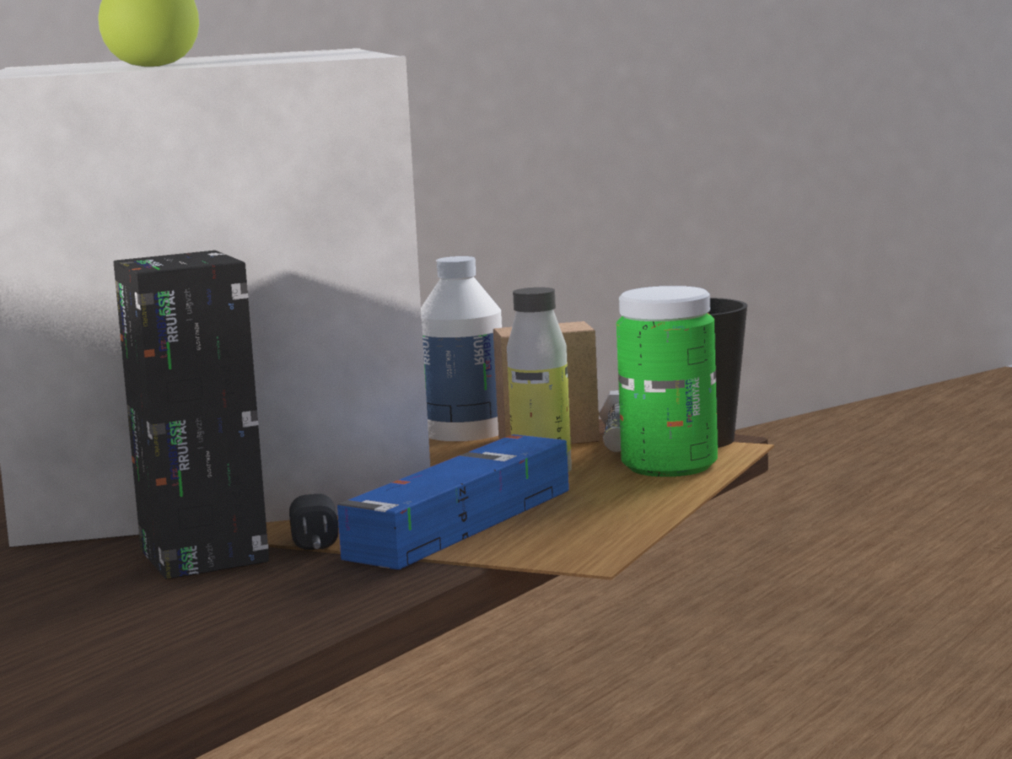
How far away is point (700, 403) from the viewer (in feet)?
4.149

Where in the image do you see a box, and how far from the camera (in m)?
(451, 501), 1.135 m

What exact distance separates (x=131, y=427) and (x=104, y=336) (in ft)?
0.237

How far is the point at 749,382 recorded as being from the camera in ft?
16.850

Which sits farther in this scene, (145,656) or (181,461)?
(181,461)

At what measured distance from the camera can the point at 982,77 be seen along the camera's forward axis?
5530 mm

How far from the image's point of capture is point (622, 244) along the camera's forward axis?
4.798 m

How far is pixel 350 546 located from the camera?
1.112 metres

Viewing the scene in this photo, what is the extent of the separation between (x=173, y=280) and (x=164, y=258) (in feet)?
0.174

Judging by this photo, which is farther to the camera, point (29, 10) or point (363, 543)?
point (29, 10)

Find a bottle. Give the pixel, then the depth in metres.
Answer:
(538, 368), 1.274 metres

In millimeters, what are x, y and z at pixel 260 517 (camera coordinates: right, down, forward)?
(-152, 85, 1117)

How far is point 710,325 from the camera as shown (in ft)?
4.150

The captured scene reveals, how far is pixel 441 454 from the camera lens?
1372mm

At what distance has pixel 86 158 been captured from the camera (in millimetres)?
1147

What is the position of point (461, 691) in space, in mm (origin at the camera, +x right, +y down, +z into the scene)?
(-80, 565, 3284)

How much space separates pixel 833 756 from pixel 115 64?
1.954 m

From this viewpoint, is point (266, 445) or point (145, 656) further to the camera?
point (266, 445)

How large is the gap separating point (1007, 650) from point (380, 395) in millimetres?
2414
